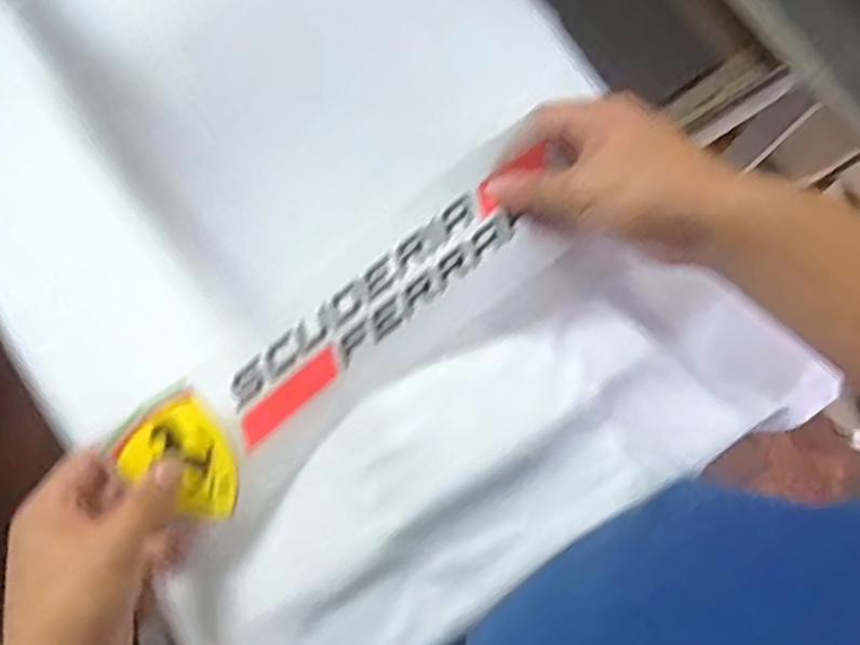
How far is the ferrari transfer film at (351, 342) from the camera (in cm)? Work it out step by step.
Opposite edges: (176, 504), (549, 147)
Actual size ≈ 31.0 cm
Size in the image = √((549 - 176)² + (504 - 147)²) = 516 px
Focal length ≈ 750 px
Depth = focal length · actual size / size in the image = 750 · 31.0 / 516 = 45.1 cm
